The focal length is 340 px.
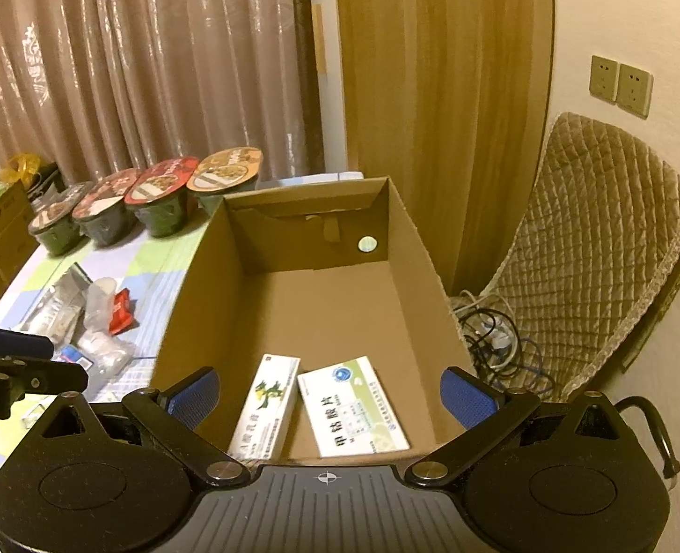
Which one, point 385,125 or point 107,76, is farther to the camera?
point 107,76

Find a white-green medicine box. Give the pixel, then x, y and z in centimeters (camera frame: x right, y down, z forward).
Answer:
(356, 411), at (1.4, 11.4, 28.1)

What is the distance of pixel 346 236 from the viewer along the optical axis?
0.445 metres

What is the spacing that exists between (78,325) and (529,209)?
0.877 metres

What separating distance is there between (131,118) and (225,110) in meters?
0.422

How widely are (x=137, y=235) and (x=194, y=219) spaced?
0.389 feet

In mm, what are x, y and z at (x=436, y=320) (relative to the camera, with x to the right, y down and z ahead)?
(74, 33, 262)

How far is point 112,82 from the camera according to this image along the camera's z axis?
107.1cm

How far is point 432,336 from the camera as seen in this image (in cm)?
27.9

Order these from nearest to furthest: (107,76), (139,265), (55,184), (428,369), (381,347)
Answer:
1. (428,369)
2. (381,347)
3. (139,265)
4. (107,76)
5. (55,184)

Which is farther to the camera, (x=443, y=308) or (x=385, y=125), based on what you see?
(x=385, y=125)

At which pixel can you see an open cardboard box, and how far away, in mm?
[187,317], 270 mm

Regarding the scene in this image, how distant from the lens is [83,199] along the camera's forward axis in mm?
552

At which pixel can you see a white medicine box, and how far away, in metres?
[267, 407], 0.286 metres

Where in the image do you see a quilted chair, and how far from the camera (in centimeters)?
[599,252], 49.9 centimeters

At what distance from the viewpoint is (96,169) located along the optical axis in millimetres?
1283

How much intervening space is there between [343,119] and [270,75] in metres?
0.806

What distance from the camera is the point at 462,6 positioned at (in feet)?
1.655

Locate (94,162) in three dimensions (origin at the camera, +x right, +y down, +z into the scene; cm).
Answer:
(-112.2, -53.6, 126.1)

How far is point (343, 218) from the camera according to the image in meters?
0.426

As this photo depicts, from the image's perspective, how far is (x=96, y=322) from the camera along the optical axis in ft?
1.253
